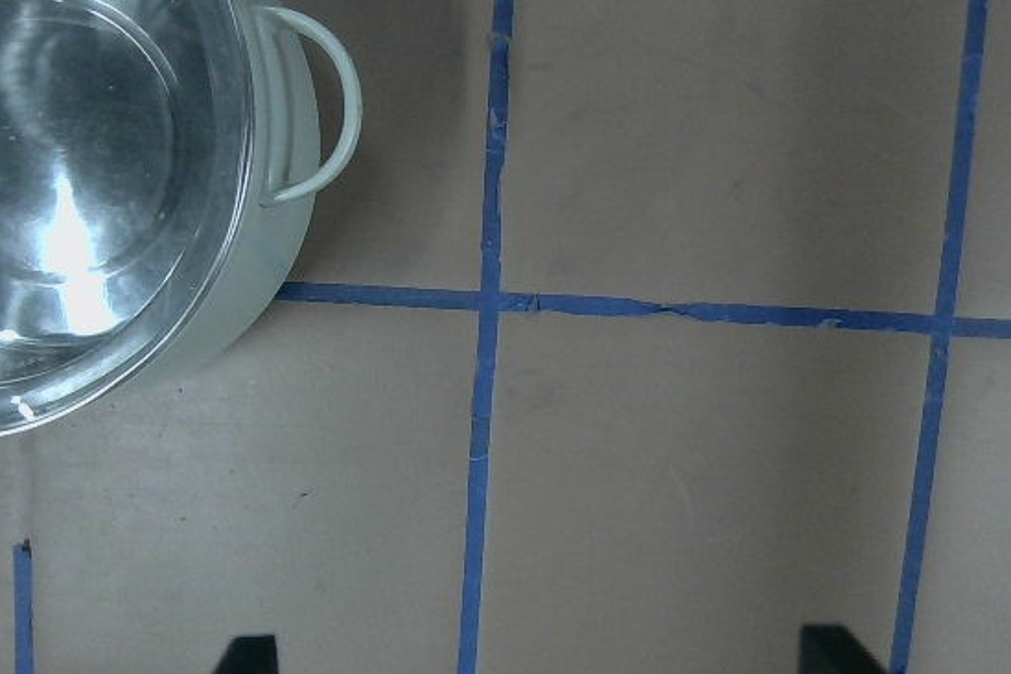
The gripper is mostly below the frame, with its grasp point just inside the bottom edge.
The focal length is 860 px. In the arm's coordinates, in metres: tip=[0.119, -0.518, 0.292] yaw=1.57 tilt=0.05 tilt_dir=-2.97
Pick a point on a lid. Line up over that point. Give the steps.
Lid: at (67, 107)
Where the gripper would land: (499, 415)
Offset right in the picture ≈ -0.199 m
Offset up in the picture ≈ 0.157 m
Picture right, in the arm's axes = (cos(yaw), sin(yaw)) = (cos(1.57), sin(1.57)) = (0.001, 1.000)
Picture up, in the arm's axes = (-sin(yaw), cos(yaw)) = (-1.000, 0.001)
Move = offset right * picture right + offset up * picture up = -0.199 * (0.001, 1.000) + 0.157 * (-1.000, 0.001) = (-0.157, -0.199) m
Target = tip + move = (0.119, -0.518) + (-0.157, -0.199) = (-0.038, -0.717) m
Length of the move = sqrt((-0.157)^2 + (-0.199)^2) = 0.253 m
Lined up before the move (within 0.02 m)? 0.253 >= 0.02, so no
